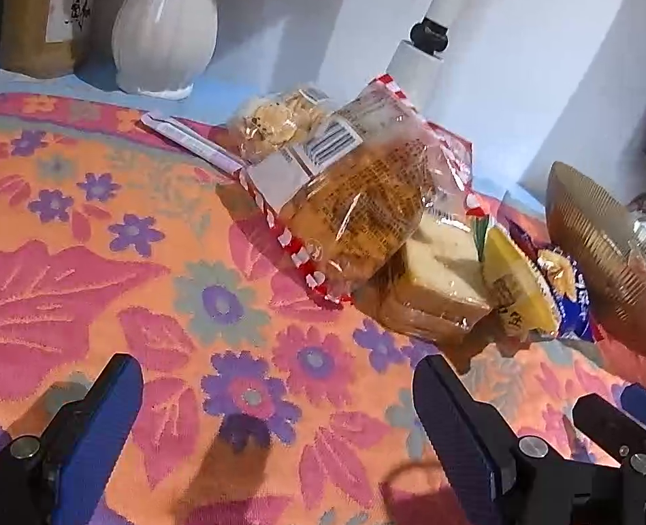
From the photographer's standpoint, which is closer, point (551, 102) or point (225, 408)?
point (225, 408)

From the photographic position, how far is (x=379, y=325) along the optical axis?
0.732 feet

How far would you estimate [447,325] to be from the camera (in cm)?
22.0

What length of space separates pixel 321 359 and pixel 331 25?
0.352 m

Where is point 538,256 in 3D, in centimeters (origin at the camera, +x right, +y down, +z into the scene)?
(14.8, -0.3, 26.1)

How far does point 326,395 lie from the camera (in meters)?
0.177

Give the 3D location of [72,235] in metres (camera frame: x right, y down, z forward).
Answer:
(-0.121, -0.013, 0.178)

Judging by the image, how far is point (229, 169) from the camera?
267 mm

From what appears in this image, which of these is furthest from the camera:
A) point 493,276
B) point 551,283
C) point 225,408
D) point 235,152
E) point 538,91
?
point 538,91

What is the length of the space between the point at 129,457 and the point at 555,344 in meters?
0.293

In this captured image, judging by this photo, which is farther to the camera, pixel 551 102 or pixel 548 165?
pixel 548 165

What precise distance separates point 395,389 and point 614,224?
445 mm

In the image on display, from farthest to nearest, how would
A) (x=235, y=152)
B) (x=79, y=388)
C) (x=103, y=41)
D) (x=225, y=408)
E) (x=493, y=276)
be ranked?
(x=103, y=41), (x=235, y=152), (x=493, y=276), (x=225, y=408), (x=79, y=388)

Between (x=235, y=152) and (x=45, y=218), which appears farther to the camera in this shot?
(x=235, y=152)

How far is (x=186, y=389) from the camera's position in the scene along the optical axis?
15.2 centimetres

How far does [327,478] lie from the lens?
0.148m

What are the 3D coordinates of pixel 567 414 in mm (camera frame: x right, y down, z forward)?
(165, 100, 232)

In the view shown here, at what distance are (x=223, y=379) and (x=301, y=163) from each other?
11.7 centimetres

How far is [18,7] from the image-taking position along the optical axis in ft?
0.783

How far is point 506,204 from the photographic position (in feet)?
1.281

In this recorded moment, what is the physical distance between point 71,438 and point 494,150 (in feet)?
1.842

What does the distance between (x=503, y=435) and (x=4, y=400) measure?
0.507ft

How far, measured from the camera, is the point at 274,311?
0.201 m
